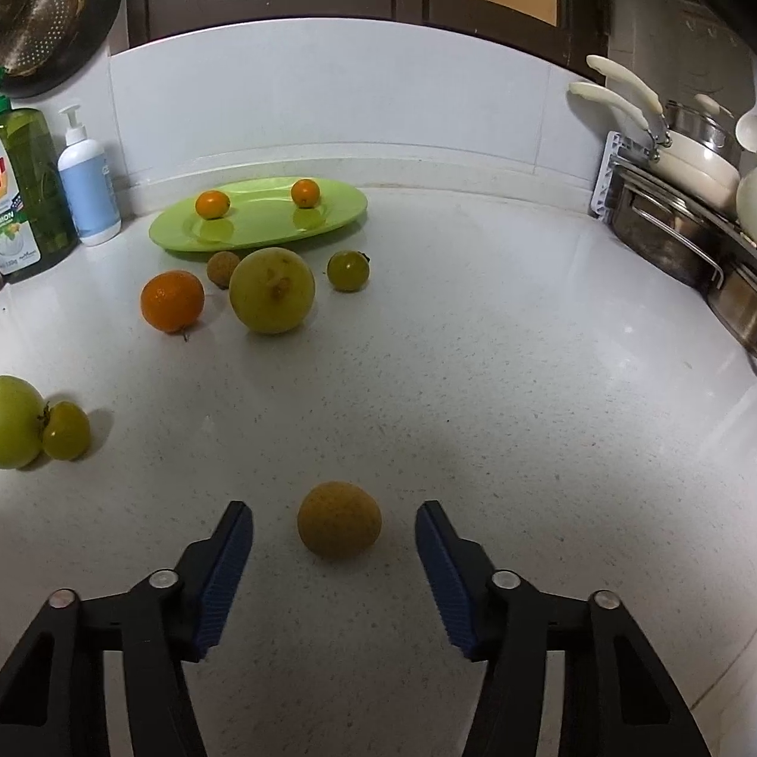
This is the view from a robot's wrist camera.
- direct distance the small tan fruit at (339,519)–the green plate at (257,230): 29.5 centimetres
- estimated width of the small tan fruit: 2.9 centimetres
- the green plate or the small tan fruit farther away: the green plate
